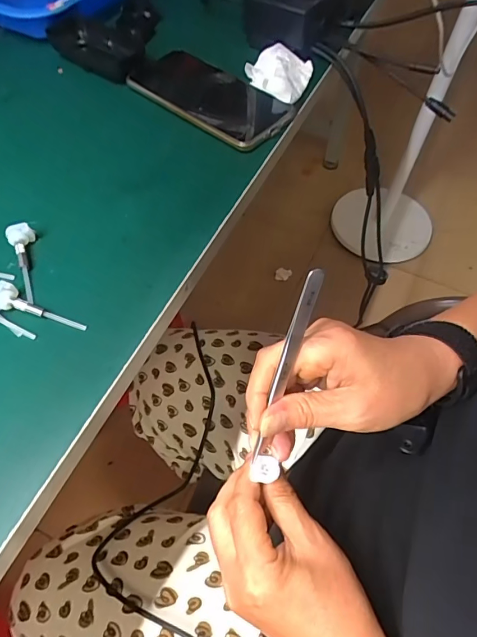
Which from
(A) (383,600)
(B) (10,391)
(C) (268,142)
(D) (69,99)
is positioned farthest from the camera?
(D) (69,99)

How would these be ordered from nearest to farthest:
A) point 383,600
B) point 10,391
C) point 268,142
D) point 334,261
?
1. point 10,391
2. point 383,600
3. point 268,142
4. point 334,261

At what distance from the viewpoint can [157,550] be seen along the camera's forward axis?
1.432 feet

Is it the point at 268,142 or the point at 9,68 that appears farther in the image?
the point at 9,68

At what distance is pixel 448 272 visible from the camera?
115.8cm

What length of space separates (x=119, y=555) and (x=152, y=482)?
1.765 feet

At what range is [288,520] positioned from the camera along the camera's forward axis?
26.4 cm

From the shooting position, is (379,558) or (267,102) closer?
(379,558)

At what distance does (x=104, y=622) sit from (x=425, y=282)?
3.463 feet

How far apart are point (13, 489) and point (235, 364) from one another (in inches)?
12.41

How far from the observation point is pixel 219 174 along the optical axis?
36.0 centimetres

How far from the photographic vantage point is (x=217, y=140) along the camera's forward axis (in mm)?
383

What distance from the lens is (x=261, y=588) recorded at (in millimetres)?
229

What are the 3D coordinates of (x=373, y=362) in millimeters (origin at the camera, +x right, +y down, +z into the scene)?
(79, 25, 248)

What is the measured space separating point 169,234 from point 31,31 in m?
0.323

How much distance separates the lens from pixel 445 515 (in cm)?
24.4

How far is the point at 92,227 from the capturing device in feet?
1.109

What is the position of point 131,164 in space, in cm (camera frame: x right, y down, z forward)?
(-9.6, -13.7, 37.8)

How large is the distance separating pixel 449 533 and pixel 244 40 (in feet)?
1.622

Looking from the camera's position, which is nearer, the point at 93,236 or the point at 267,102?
the point at 93,236

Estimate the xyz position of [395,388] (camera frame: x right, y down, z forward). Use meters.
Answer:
(0.092, 0.041, 0.249)

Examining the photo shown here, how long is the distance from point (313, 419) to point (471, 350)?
0.401 ft

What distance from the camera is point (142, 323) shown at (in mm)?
289
